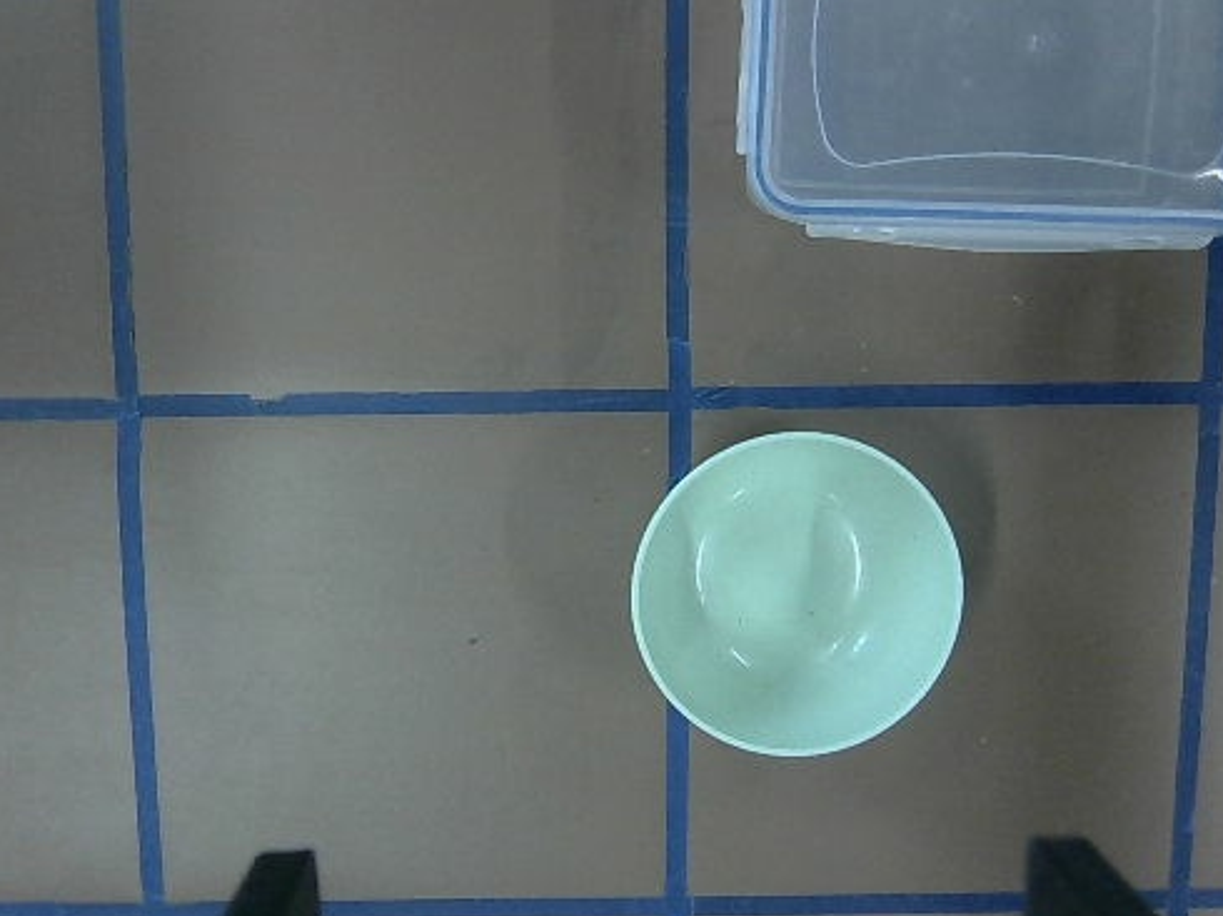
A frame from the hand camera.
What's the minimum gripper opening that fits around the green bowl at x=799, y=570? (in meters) 0.134 m
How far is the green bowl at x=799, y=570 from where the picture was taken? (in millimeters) 520 mm
